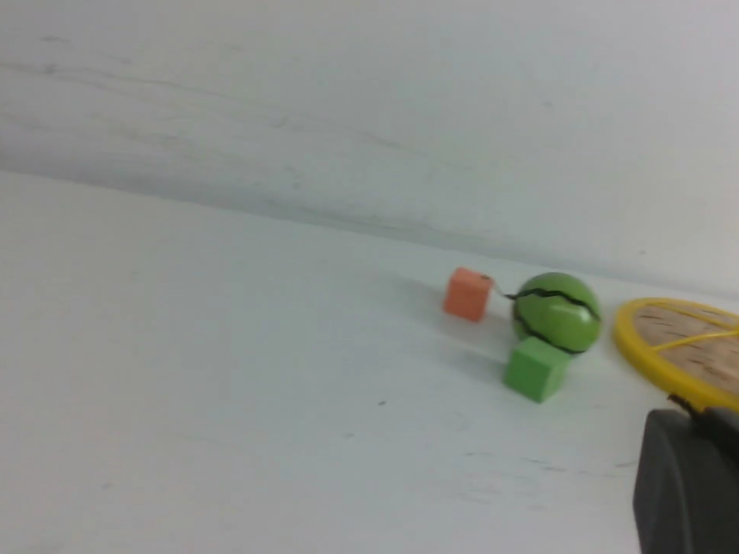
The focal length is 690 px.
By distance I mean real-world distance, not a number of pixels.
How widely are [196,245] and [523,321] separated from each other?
1.025ft

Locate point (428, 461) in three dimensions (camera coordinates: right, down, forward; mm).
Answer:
(38, 118, 441)

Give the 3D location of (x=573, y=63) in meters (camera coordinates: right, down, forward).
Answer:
(0.216, -0.226, 0.727)

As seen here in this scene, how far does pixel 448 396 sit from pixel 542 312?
0.378 feet

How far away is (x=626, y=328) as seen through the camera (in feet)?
2.128

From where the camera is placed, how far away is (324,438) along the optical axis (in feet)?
1.454

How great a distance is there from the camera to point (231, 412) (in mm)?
449

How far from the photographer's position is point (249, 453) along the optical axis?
41.7 cm

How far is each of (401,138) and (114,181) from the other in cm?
31.8

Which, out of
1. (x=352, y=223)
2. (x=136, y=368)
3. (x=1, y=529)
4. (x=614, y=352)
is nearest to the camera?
(x=1, y=529)

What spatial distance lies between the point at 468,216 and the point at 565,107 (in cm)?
16.0

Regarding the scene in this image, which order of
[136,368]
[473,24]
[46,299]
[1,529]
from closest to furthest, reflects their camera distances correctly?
[1,529]
[136,368]
[46,299]
[473,24]

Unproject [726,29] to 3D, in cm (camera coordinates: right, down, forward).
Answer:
(37.2, -25.9, 70.8)

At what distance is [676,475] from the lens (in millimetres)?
93

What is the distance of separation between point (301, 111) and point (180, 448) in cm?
44.2

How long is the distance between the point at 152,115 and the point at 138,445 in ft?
1.475

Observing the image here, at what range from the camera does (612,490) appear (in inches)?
17.64

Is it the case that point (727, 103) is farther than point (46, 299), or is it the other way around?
point (727, 103)

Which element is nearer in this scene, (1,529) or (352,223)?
(1,529)

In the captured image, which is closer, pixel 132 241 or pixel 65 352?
pixel 65 352

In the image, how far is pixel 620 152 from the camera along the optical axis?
2.515ft

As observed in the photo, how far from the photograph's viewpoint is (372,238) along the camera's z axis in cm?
77.6

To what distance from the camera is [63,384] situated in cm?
44.7
